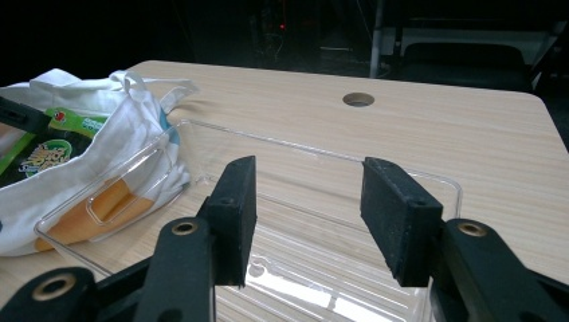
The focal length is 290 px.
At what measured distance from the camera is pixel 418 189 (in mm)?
77

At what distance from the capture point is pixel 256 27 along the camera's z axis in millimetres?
1773

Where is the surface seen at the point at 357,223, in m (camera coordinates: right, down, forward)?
(0.069, 0.059, 0.274)

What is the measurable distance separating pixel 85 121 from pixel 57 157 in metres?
0.05

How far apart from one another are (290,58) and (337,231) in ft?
5.83

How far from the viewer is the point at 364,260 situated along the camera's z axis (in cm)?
24.3

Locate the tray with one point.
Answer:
[431, 183]

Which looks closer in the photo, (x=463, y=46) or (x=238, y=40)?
(x=463, y=46)

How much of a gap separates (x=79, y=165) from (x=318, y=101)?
342mm

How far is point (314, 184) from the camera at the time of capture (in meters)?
0.32

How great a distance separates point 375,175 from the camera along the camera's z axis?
0.09 m

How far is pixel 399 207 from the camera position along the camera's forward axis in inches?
2.91

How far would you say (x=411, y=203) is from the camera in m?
0.07

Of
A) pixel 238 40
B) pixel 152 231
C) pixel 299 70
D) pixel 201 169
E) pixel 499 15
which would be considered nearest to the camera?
pixel 152 231

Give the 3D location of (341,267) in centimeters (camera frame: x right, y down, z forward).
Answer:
(4.7, 8.8, 24.0)

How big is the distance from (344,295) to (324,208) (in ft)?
0.29

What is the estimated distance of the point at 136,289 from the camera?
6.5 centimetres

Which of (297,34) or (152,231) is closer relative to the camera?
(152,231)
